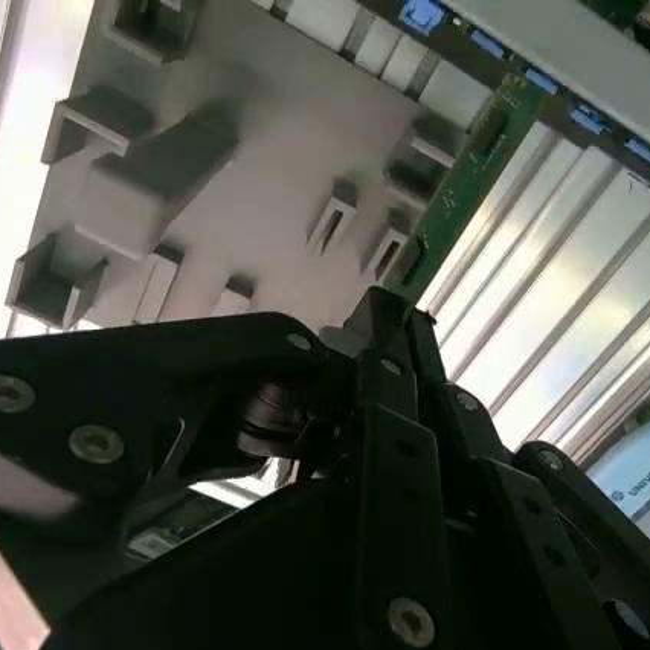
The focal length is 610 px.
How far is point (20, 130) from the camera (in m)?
0.339
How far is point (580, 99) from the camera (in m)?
0.181
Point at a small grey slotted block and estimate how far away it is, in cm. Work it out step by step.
Position in the image: (102, 113)
Edges: (49, 127), (153, 116)
Size in the image = √((153 − 49)² + (127 − 116)²) = 105 px
Real size ≈ 5.3 cm
Depth = focal length × real size / size in the image = 610 × 5.3 / 105 = 30.8 cm
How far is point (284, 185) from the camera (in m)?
0.343
